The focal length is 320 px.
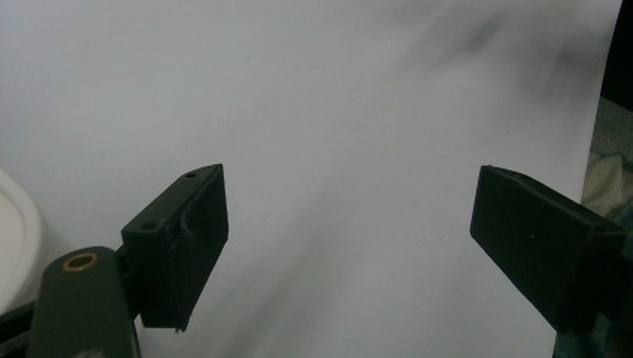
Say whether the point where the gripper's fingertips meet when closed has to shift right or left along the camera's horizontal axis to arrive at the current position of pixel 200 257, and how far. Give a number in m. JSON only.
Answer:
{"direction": "left", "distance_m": 0.040}

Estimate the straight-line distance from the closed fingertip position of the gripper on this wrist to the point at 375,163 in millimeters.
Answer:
100

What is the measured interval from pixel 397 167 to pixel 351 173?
1.25 inches

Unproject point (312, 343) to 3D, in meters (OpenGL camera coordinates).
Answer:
(-0.001, -0.074, -0.143)

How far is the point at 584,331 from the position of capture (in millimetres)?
73

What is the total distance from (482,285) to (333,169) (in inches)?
4.09

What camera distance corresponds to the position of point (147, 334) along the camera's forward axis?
0.13 meters

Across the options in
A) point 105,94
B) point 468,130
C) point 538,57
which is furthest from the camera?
point 538,57

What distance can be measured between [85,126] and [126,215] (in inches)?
2.80

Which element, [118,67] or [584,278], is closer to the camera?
[584,278]

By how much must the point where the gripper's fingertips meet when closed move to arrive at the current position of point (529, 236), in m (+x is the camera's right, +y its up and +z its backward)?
(0.044, -0.008, 0.031)

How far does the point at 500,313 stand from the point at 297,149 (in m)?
0.14

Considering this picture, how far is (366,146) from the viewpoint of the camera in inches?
8.41

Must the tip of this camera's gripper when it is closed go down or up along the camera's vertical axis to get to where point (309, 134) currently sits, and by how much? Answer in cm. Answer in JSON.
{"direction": "up", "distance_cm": 3.5}

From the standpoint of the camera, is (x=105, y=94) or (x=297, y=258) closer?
(x=297, y=258)

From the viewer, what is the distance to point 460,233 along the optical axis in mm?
187

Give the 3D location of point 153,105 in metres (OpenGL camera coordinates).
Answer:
(-0.105, 0.048, -0.209)

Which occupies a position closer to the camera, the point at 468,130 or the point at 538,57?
the point at 468,130

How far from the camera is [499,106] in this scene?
0.26 meters

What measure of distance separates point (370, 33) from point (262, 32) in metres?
0.10

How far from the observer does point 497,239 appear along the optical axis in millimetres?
92

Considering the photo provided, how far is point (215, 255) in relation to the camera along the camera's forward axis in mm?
92

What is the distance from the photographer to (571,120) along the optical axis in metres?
0.26

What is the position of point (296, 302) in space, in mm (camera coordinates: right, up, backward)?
(-9, -59, -152)

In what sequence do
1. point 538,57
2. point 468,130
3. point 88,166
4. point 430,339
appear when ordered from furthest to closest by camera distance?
point 538,57, point 468,130, point 88,166, point 430,339

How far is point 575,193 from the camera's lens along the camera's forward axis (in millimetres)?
215

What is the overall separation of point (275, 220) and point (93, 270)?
0.375 feet
